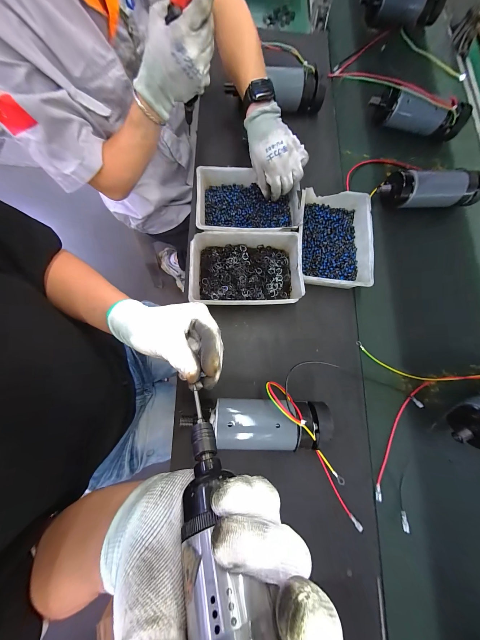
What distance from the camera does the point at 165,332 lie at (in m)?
0.240

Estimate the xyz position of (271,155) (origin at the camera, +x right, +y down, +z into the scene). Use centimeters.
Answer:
(5.6, -28.7, 37.8)

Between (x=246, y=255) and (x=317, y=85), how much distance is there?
17.60 inches

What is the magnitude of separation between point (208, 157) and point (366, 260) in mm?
449

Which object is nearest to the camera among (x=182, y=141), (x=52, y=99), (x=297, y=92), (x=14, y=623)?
(x=14, y=623)

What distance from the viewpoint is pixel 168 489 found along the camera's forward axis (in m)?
0.154

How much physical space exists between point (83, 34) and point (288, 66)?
0.426m

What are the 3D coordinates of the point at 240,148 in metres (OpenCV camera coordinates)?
(0.000, -0.417, 0.528)

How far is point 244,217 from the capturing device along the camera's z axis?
45.7cm

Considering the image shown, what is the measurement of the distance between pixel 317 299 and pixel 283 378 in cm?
17.3

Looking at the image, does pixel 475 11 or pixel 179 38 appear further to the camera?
pixel 475 11

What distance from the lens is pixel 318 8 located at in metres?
0.606

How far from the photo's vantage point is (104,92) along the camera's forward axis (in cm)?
37.8

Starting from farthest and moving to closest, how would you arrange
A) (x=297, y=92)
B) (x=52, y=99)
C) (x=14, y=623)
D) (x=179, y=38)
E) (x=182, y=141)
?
(x=182, y=141) > (x=297, y=92) > (x=52, y=99) > (x=179, y=38) > (x=14, y=623)

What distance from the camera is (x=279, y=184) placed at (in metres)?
0.413

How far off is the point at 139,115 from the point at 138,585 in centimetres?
54.5

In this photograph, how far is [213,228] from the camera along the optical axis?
1.325ft

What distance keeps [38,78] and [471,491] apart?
0.969 m

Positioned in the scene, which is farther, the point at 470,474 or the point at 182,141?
the point at 182,141

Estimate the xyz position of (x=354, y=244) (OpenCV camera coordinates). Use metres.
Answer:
(0.240, -0.160, 0.456)

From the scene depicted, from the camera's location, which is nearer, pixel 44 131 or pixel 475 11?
pixel 44 131

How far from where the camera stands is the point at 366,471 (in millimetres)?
378

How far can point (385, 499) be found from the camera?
381mm
